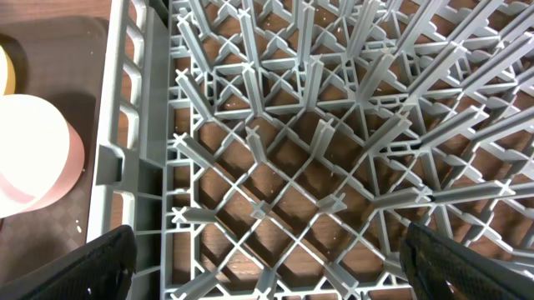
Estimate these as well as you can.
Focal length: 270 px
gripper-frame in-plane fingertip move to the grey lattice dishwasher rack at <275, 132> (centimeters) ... right: 1.0, down: 3.2
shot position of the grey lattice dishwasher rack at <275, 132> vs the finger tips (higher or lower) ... higher
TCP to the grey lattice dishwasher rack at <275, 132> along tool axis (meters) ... 0.193
